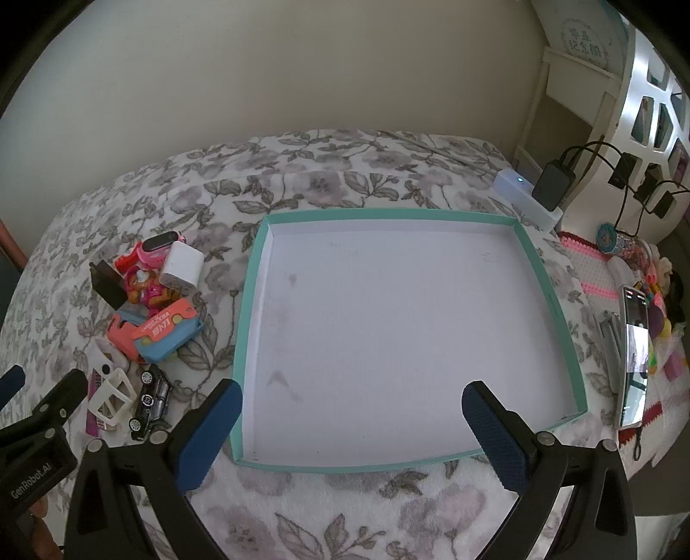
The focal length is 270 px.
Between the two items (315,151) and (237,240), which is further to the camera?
(315,151)

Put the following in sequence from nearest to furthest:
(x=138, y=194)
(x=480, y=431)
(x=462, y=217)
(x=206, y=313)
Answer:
(x=480, y=431) < (x=206, y=313) < (x=462, y=217) < (x=138, y=194)

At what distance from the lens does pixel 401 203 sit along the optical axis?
0.317 metres

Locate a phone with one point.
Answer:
[634, 358]

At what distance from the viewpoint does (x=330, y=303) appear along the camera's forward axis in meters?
0.241

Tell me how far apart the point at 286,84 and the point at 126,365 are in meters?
0.532

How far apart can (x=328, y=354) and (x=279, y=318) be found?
5.6 centimetres

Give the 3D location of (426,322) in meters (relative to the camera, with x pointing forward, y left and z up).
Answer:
(0.231, -0.069, -0.016)

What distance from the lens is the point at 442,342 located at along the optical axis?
0.221 metres

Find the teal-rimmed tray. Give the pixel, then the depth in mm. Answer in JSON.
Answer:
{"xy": [248, 328], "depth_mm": 206}

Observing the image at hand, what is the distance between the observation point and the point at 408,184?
326 mm

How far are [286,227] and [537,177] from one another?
51.2cm

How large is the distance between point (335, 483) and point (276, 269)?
0.668 ft

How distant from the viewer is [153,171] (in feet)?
1.341

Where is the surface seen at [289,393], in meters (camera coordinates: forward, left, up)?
(0.200, 0.049, -0.071)

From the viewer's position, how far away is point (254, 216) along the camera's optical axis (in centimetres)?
30.6

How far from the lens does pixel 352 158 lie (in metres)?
0.370

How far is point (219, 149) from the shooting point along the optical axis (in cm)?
41.7

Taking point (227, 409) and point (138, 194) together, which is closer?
point (227, 409)
